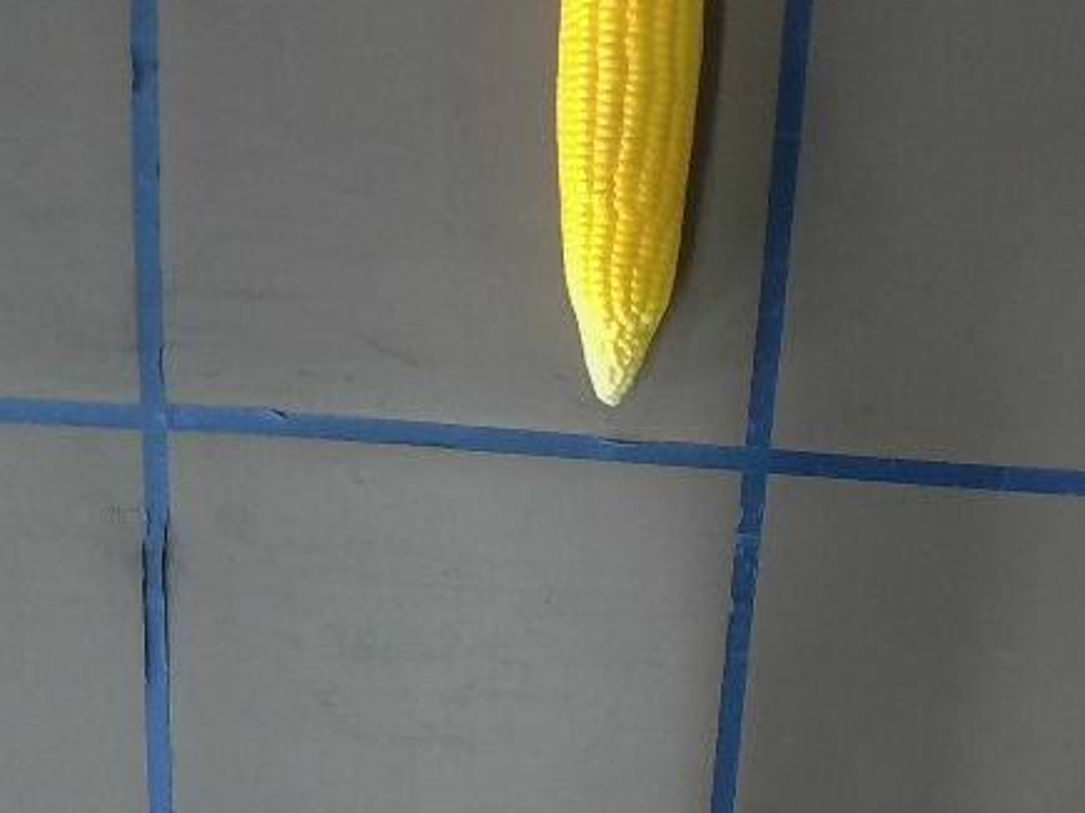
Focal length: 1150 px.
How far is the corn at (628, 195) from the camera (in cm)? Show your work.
Actual span ≈ 4.5 cm
Endpoints: (559, 195), (689, 195)
Span in pixels = 689 − 559 = 130 px
Distance = focal length × actual span / span in pixels = 1150 × 4.5 / 130 = 39.8 cm
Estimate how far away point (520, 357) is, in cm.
44.7
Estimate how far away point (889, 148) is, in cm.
42.7
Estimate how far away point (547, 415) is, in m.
0.452
